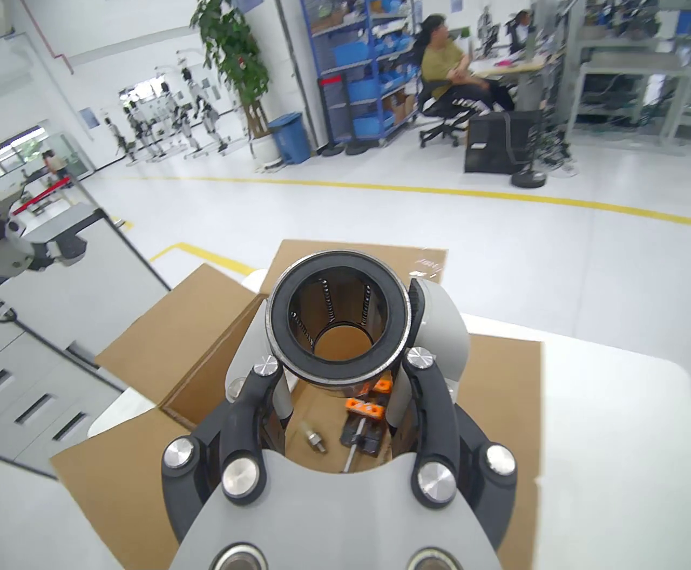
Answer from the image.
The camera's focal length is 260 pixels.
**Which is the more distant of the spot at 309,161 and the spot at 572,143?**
the spot at 309,161

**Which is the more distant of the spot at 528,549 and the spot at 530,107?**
the spot at 530,107

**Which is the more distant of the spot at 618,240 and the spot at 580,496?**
the spot at 618,240

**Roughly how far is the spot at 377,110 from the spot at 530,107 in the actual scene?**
around 160 cm

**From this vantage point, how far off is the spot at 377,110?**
around 303 cm

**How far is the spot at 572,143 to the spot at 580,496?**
around 329 cm

